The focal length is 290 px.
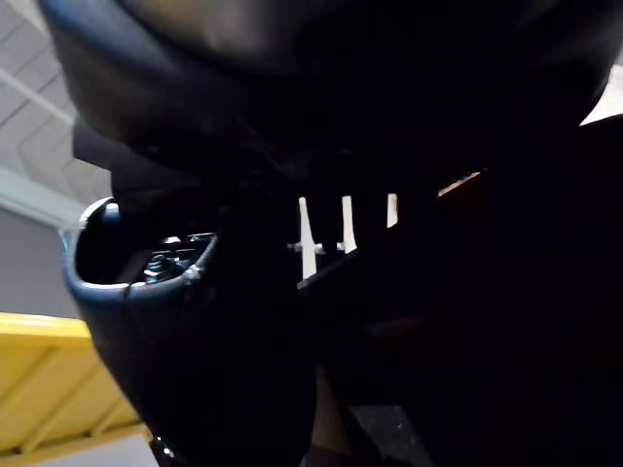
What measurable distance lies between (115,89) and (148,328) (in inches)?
1.54

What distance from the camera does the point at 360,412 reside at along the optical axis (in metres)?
0.061

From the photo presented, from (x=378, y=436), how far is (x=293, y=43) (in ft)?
0.238

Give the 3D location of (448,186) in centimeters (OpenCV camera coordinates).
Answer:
(2.9, -1.1, 6.4)

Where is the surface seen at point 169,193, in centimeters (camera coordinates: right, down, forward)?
(-2.8, -0.8, 5.7)

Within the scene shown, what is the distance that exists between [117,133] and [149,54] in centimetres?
1.5

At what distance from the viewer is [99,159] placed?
0.193ft

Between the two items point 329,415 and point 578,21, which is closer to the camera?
point 578,21

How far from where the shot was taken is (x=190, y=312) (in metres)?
0.047

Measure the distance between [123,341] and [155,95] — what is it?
0.040 meters

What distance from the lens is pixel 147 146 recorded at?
0.173 ft

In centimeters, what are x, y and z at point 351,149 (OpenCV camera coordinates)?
(0.6, -1.5, 5.1)

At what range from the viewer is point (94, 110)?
0.049 m

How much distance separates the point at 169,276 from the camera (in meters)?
0.047

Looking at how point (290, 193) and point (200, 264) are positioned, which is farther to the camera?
point (290, 193)

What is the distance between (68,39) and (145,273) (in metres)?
0.035

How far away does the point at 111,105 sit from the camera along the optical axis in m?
0.049

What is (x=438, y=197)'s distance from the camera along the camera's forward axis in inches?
2.68

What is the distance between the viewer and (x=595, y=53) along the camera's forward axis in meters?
0.042

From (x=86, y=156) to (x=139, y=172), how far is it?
0.049 feet
